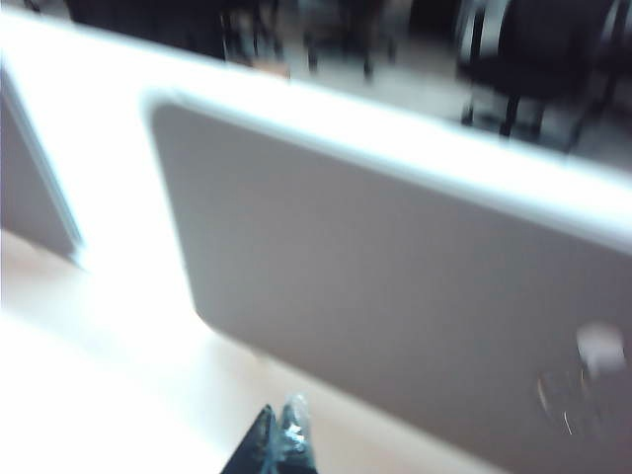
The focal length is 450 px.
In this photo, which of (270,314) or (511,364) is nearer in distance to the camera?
(511,364)

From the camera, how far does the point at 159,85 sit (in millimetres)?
389

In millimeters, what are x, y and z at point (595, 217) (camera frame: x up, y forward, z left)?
(11, 285, -173)

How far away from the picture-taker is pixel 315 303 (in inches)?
17.84

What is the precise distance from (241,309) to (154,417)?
16.3cm

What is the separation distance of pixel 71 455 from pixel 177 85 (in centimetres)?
41.6

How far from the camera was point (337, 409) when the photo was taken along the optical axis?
1.805ft

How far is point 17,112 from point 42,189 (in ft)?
0.345

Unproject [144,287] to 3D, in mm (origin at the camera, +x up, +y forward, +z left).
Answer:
(-78, 669, 263)

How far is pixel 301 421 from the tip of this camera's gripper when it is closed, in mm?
479

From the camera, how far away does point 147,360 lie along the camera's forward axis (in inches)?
22.96

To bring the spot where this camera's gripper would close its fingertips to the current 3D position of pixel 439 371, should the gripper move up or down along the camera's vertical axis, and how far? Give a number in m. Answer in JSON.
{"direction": "down", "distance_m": 0.094}

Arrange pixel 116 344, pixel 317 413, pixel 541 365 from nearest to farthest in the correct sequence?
pixel 541 365 → pixel 317 413 → pixel 116 344

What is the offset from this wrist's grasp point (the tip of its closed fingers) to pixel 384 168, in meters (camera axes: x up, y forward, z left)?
(0.085, 0.224, -0.054)

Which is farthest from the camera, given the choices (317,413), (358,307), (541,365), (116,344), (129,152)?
(116,344)

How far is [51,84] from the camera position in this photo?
0.463 metres

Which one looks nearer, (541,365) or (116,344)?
(541,365)

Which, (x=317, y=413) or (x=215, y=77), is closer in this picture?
(x=215, y=77)

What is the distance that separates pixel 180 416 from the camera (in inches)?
21.02

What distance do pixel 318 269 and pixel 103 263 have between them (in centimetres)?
43.9

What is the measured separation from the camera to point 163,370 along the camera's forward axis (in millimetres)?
575

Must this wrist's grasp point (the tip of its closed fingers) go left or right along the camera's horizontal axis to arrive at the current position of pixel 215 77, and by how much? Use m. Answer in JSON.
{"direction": "left", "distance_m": 0.084}

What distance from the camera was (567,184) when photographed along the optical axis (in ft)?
1.035

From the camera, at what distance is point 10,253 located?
27.77 inches

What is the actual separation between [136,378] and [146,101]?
35.4 centimetres

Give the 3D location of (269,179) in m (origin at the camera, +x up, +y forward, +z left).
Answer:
(0.047, 0.373, 0.044)

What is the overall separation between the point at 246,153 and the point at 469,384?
295 millimetres
